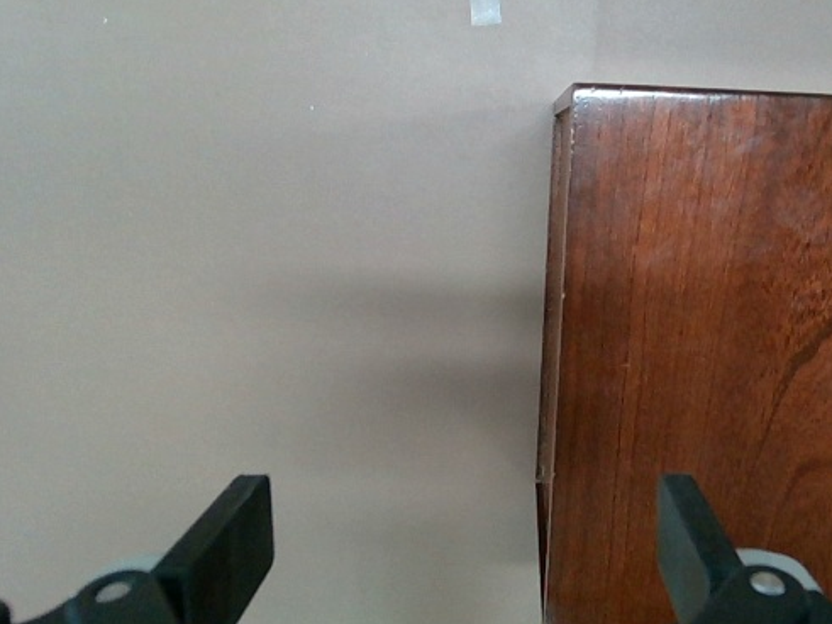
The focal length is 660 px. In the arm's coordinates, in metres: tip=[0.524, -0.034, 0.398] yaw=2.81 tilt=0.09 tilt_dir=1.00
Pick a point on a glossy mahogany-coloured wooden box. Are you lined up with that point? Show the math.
Glossy mahogany-coloured wooden box: at (790, 277)
Where the gripper would land: (505, 229)
Gap right in the picture ≈ 0.160 m
Gap up in the picture ≈ 0.005 m (measured in the arm's xy plane; from this camera angle, the point appears below the landing spot)
Picture right, in the arm's axes = (cos(yaw), sin(yaw)) = (cos(2.81), sin(2.81)) = (-0.946, 0.326)
Picture up, in the arm's axes = (-sin(yaw), cos(yaw)) = (-0.326, -0.946)
Move = gap right × picture right + gap up × picture up = 0.160 × (-0.946, 0.326) + 0.005 × (-0.326, -0.946) = (-0.153, 0.047) m
Goal = tip + move = (0.524, -0.034) + (-0.153, 0.047) = (0.371, 0.013) m
Length of the move = √((-0.153)² + 0.047²) = 0.160 m
Lined up (within 0.02 m)? 0.160 ≥ 0.02, so no
